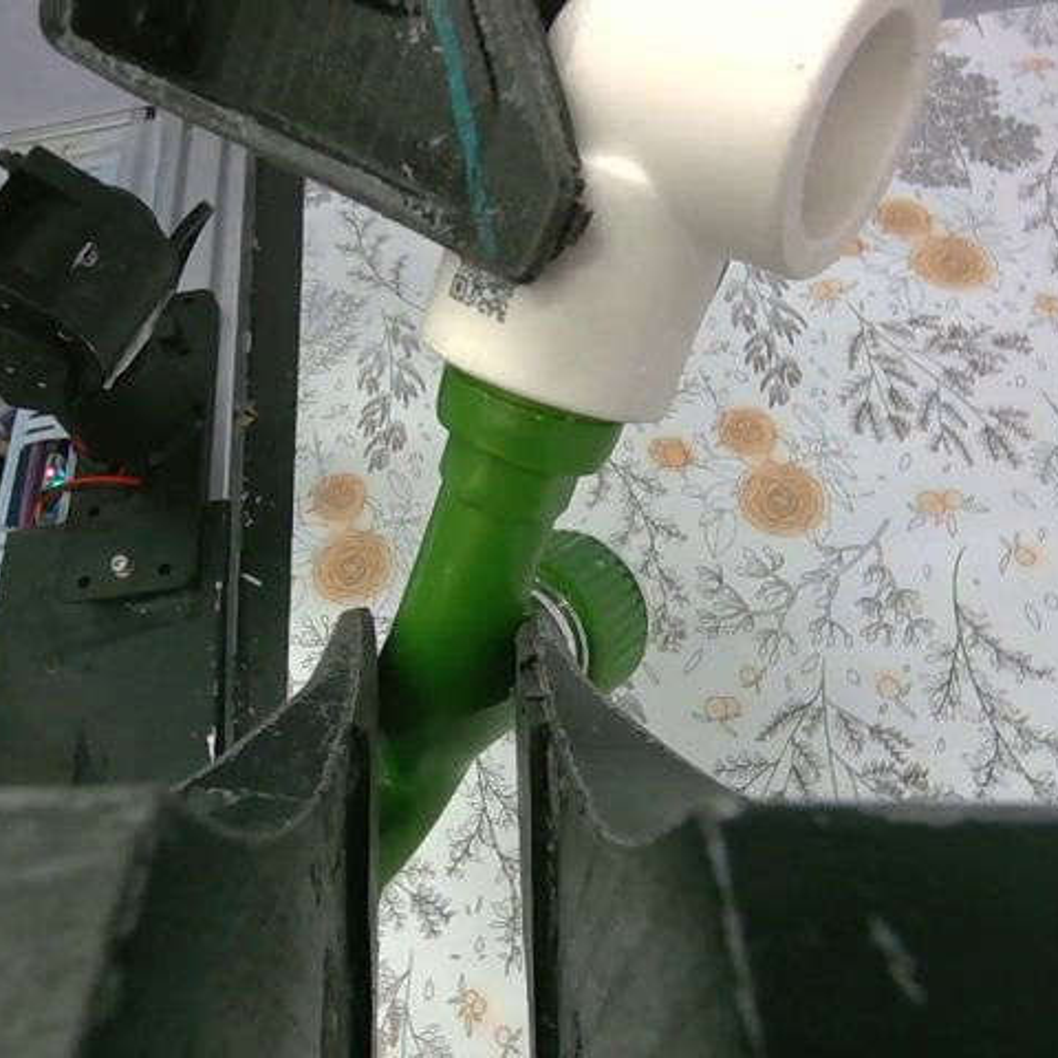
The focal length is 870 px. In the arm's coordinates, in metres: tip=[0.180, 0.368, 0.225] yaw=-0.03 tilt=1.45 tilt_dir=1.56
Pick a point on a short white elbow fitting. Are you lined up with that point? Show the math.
Short white elbow fitting: pixel (741, 126)
Spot straight below the gripper: (453, 633)
Offset right in the picture ≈ 0.039 m
Offset up in the picture ≈ 0.016 m
Picture right, in the arm's axes = (cos(yaw), sin(yaw)) = (cos(-0.03), sin(-0.03)) = (1.000, -0.030)
Picture up, in the arm's axes = (-sin(yaw), cos(yaw)) = (0.030, 1.000)
Move = offset right × picture right + offset up × picture up = 0.039 × (1.000, -0.030) + 0.016 × (0.030, 1.000) = (0.039, 0.015) m
New position = tip + move = (0.180, 0.368) + (0.039, 0.015) = (0.219, 0.383) m
Distance to move = √(0.039² + 0.015²) = 0.042 m
Lined up (within 0.02 m)? 0.042 ≥ 0.02, so no
